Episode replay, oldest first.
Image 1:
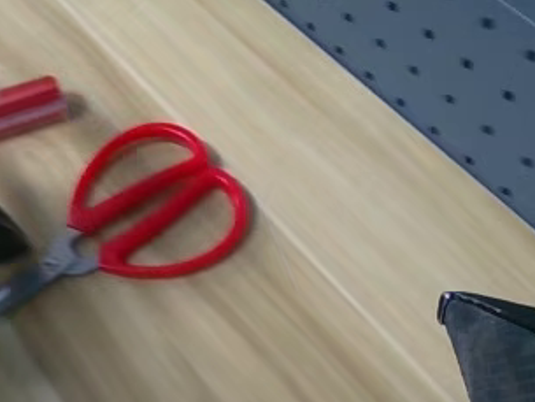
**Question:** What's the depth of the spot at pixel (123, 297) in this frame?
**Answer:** The spot at pixel (123, 297) is at a depth of 32.2 cm.

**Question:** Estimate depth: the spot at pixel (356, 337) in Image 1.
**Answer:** The estimated depth of the spot at pixel (356, 337) in Image 1 from the camera is 32.4 cm.

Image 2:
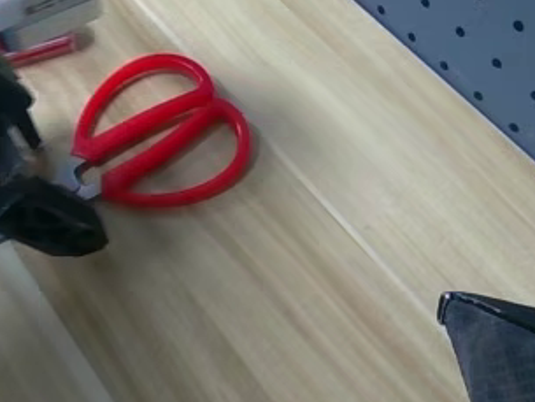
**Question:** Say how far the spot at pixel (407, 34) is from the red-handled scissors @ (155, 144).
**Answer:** The estimated distance from the red-handled scissors @ (155, 144) to the spot at pixel (407, 34) is 15.1 cm.

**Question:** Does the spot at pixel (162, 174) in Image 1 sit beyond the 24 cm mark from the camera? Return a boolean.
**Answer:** true

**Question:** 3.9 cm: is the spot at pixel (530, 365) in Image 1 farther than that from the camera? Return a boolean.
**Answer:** true

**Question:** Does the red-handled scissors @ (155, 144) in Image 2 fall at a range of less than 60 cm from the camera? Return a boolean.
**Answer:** true

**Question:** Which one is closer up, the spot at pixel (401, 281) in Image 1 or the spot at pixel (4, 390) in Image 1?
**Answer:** Of the two, the spot at pixel (401, 281) in Image 1 and the spot at pixel (4, 390) in Image 1, the one nearest the camera is the spot at pixel (4, 390) in Image 1.

